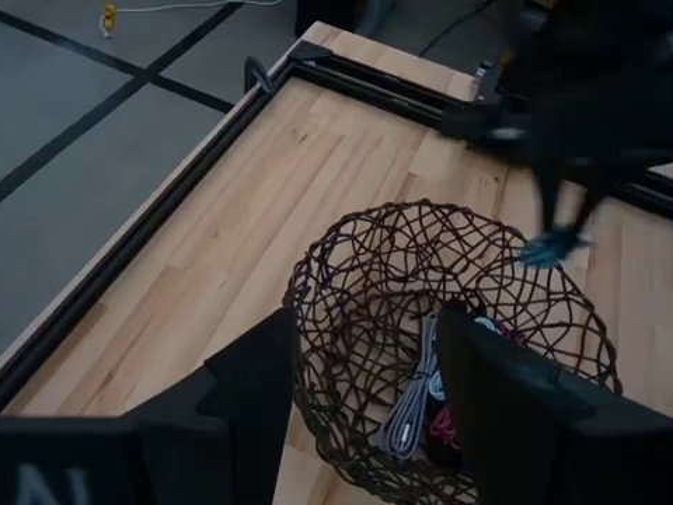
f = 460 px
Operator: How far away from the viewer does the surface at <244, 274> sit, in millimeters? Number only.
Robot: 541
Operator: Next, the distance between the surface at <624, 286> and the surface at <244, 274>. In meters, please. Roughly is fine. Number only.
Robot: 0.51
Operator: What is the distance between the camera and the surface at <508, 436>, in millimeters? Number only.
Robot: 73
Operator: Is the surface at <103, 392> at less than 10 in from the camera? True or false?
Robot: False.
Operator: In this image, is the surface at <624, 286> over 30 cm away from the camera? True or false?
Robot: True.
